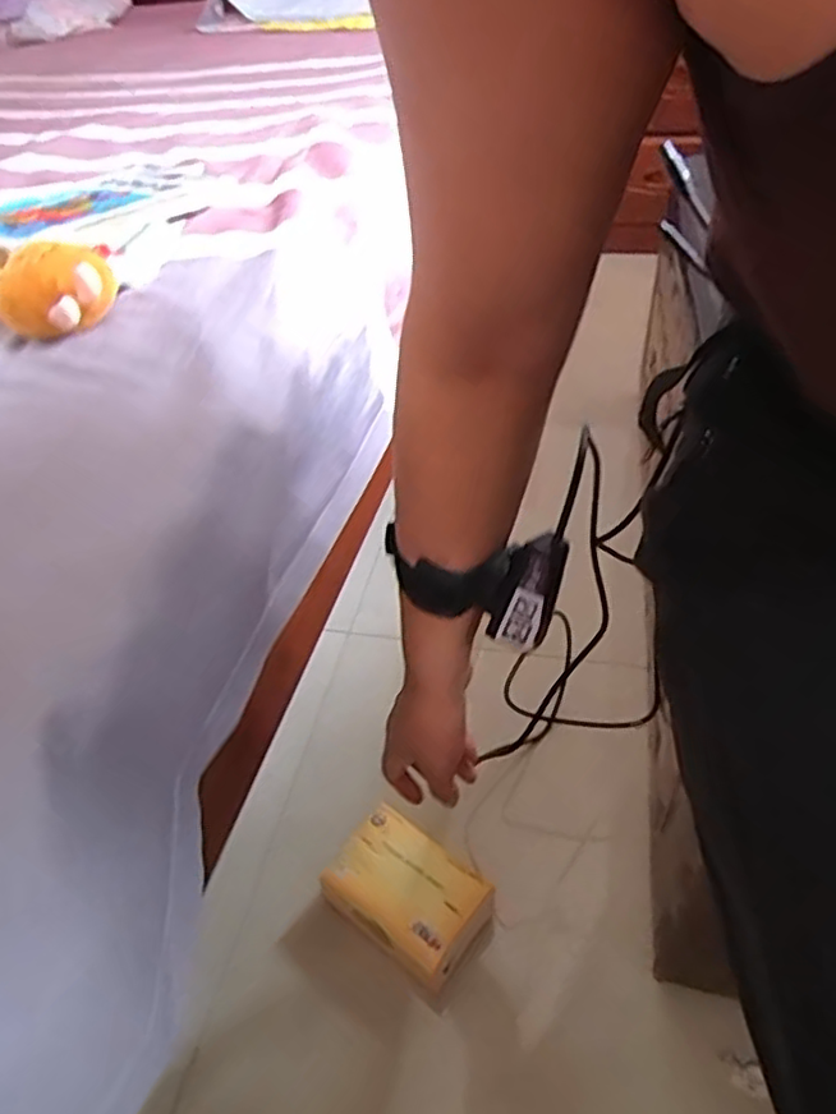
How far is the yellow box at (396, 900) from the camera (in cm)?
68.2
